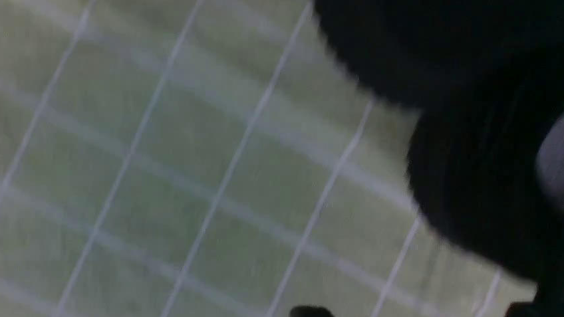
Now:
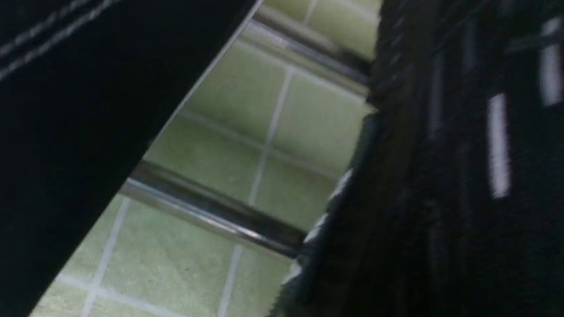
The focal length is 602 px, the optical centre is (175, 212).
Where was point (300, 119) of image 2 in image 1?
out of view
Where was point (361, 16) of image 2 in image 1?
out of view
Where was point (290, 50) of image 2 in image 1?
out of view
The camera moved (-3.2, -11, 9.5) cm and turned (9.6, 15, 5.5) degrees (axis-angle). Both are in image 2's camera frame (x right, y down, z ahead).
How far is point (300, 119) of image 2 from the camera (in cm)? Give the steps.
Same point in image 1: out of view, so can't triangulate
Depth ≈ 26.4 cm
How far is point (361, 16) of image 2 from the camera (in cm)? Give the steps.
Same point in image 1: out of view, so can't triangulate
Depth ≈ 28.3 cm
